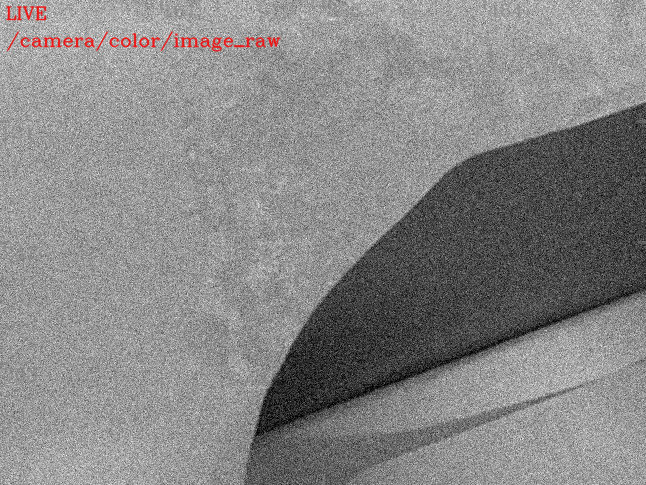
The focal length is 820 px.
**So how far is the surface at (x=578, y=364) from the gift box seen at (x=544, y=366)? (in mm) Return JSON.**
{"answer_mm": 7}

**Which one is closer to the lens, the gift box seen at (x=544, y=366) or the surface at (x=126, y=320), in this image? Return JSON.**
{"answer": "gift box seen at (x=544, y=366)"}

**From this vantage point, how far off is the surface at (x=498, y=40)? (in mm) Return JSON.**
{"answer_mm": 413}

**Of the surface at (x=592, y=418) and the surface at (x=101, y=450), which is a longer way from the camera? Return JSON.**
{"answer": "surface at (x=101, y=450)"}

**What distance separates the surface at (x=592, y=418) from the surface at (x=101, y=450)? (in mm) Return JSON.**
{"answer_mm": 189}

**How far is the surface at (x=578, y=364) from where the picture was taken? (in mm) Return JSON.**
{"answer_mm": 160}

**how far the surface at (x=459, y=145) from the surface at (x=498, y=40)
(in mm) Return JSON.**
{"answer_mm": 71}

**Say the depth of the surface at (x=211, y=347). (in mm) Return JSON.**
{"answer_mm": 310}

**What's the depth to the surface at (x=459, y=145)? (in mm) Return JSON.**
{"answer_mm": 378}

